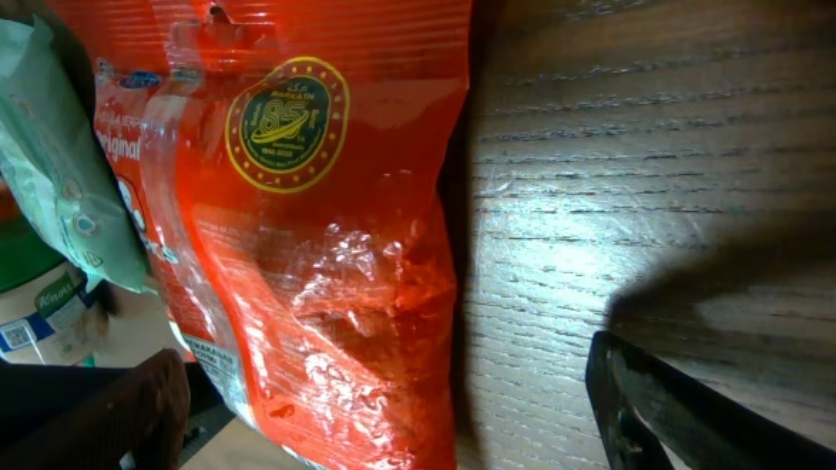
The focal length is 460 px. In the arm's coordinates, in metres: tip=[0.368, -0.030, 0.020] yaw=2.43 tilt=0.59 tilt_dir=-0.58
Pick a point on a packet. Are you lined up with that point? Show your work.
Packet: pixel (302, 84)
Spot straight below the gripper: (408, 342)
Gap right in the image ≈ -0.031 m
Gap up in the image ≈ 0.053 m
Image right, in the arm's axes = (cos(yaw), sin(yaw)) = (cos(2.43), sin(2.43)) = (-0.757, 0.653)
Image up, in the arm's axes = (-sin(yaw), cos(yaw)) = (-0.653, -0.757)
Move = gap right · image right + gap up · image up = -0.031 · (-0.757, 0.653) + 0.053 · (-0.653, -0.757) = (-0.011, -0.060) m
Goal = tip + move = (0.368, -0.030) + (-0.011, -0.060) = (0.357, -0.090) m
Distance to move = √((-0.011)² + (-0.060)²) = 0.061 m
Lined up (within 0.02 m)? 0.061 ≥ 0.02, so no
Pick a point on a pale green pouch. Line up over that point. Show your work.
Pale green pouch: pixel (30, 113)
Spot straight below the gripper: (408, 342)
Gap right in the image ≈ -0.174 m
Gap up in the image ≈ 0.022 m
Image right, in the arm's axes = (cos(yaw), sin(yaw)) = (cos(2.43), sin(2.43)) = (-0.757, 0.653)
Image up, in the arm's axes = (-sin(yaw), cos(yaw)) = (-0.653, -0.757)
Move = gap right · image right + gap up · image up = -0.174 · (-0.757, 0.653) + 0.022 · (-0.653, -0.757) = (0.117, -0.130) m
Goal = tip + move = (0.368, -0.030) + (0.117, -0.130) = (0.485, -0.160) m
Distance to move = √(0.117² + (-0.130)²) = 0.175 m
Lined up already (within 0.02 m)? 0.175 ≥ 0.02, so no
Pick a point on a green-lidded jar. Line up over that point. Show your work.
Green-lidded jar: pixel (4, 285)
Spot straight below the gripper: (408, 342)
Gap right in the image ≈ -0.233 m
Gap up in the image ≈ -0.076 m (measured parallel to the ground, though from here the point appears above the landing spot)
Image right, in the arm's axes = (cos(yaw), sin(yaw)) = (cos(2.43), sin(2.43)) = (-0.757, 0.653)
Image up, in the arm's axes = (-sin(yaw), cos(yaw)) = (-0.653, -0.757)
Move = gap right · image right + gap up · image up = -0.233 · (-0.757, 0.653) + (-0.076) · (-0.653, -0.757) = (0.226, -0.095) m
Goal = tip + move = (0.368, -0.030) + (0.226, -0.095) = (0.594, -0.125) m
Distance to move = √(0.226² + (-0.095)²) = 0.245 m
Lined up already (within 0.02 m)? 0.245 ≥ 0.02, so no
